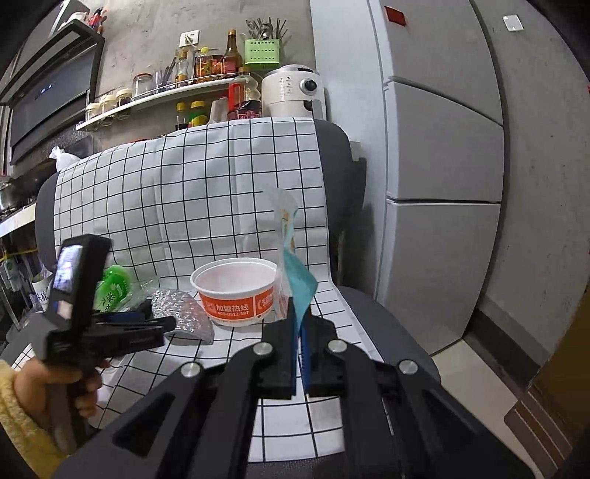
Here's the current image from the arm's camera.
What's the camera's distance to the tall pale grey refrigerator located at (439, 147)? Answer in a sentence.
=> I'd estimate 40.6 centimeters.
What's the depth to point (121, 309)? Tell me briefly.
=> About 30.3 centimeters.
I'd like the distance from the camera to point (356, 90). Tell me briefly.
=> 49.3 centimeters or so.
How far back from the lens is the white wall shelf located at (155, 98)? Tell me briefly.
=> Roughly 59.2 centimeters.
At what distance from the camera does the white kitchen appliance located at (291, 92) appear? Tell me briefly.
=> Somewhere near 60.1 centimeters.
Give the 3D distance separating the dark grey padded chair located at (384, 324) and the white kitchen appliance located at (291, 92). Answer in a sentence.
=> I get 69.2 centimeters.
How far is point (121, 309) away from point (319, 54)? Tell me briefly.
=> Best guess: 104.6 centimeters.
